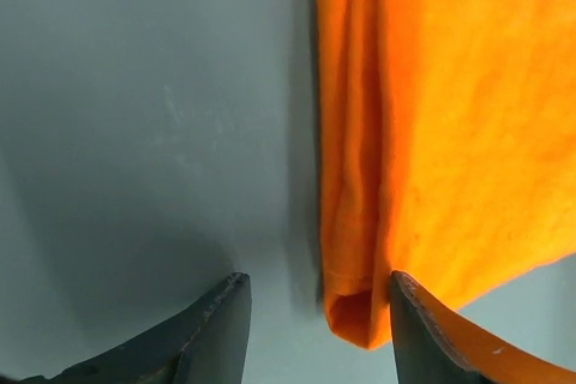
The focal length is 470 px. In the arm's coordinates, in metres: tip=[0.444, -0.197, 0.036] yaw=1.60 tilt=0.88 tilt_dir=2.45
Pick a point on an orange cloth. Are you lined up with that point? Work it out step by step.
Orange cloth: pixel (493, 82)
Spot straight below the gripper: (289, 270)
Gap right in the image: about 0.074 m
Gap up in the image: about 0.063 m
Image right, in the arm's axes = (cos(yaw), sin(yaw)) = (cos(1.60), sin(1.60)) = (-0.029, 1.000)
Image up, in the arm's axes = (-sin(yaw), cos(yaw)) = (-1.000, -0.029)
Move = gap right * image right + gap up * image up = 0.074 * (-0.029, 1.000) + 0.063 * (-1.000, -0.029) = (-0.065, 0.072) m
Target = tip + move = (0.444, -0.197) + (-0.065, 0.072) = (0.379, -0.125) m
Length of the move = sqrt((-0.065)^2 + 0.072^2) = 0.097 m
Lined up (within 0.02 m)? 0.097 >= 0.02, so no
